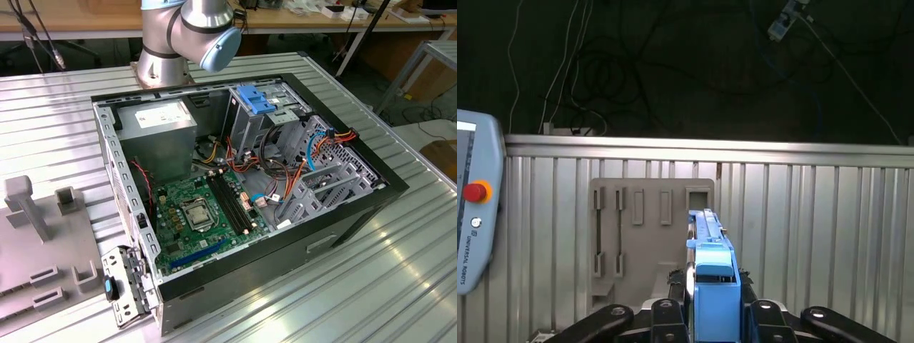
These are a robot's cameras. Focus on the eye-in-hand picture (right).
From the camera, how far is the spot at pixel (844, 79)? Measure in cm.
127.2 cm
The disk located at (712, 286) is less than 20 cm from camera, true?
Yep
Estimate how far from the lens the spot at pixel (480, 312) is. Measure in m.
0.488 m
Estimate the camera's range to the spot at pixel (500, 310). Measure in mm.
488 mm
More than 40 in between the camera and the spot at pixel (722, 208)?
Nope
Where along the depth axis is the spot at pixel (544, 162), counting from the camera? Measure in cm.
47.8 cm
